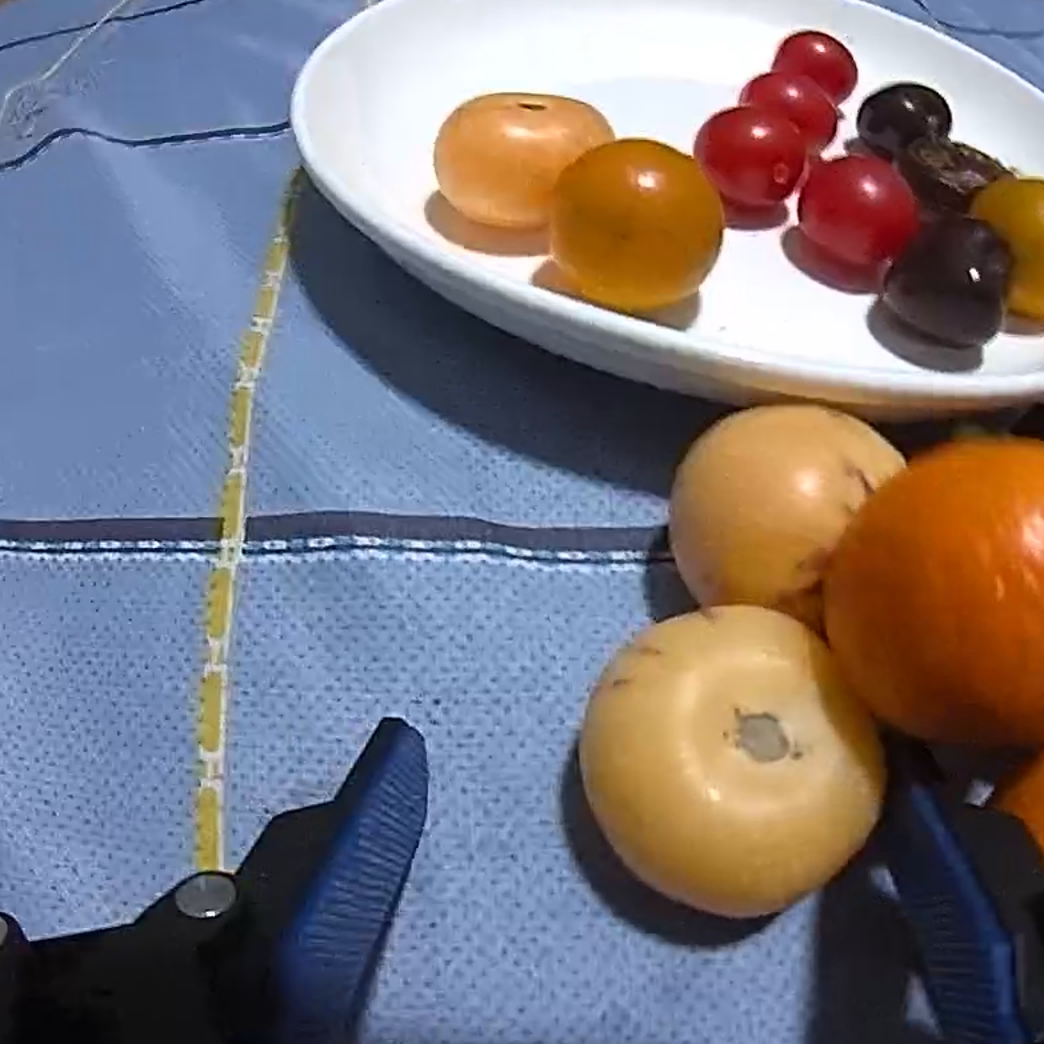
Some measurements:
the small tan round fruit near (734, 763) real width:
1.5 inches
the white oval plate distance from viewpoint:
10.7 inches
